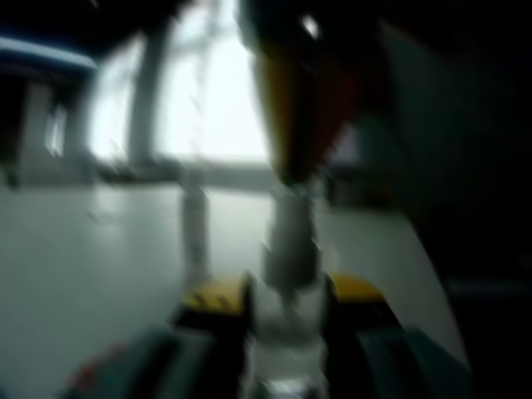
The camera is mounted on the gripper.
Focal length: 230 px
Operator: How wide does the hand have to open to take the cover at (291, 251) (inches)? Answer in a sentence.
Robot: I'd estimate 0.7 inches.
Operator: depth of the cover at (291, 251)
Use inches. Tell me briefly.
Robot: Estimated at 3.2 inches.
